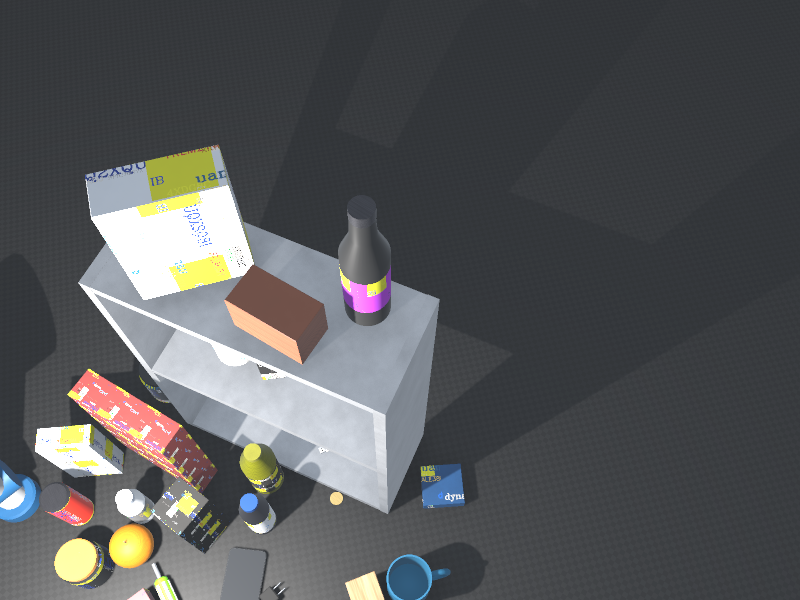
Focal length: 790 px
1. Say the depth of the box at pixel (79, 450).
Around 1.37 metres.
2. Judging from the image, how far is the point at (129, 213) from the bottle at pixel (261, 468)?
Around 0.66 metres.
3. How far would I have to move to get from the point at (400, 298) to the box at pixel (79, 450) in a straight line?
Around 0.71 metres.
4. What depth does the camera see the point at (319, 171) at?
Around 1.84 metres.
5. Looking at this photo, what's the depth of the mug at pixel (411, 578)?
Around 1.44 metres.
6. What distance is the can at pixel (66, 503) from the camera at?
Around 1.37 metres.
7. Need depth of the bottle at pixel (261, 468) from the camera.
Around 1.39 metres.
8. How far away from the viewer does the point at (173, 512) sit?
Around 1.30 metres.
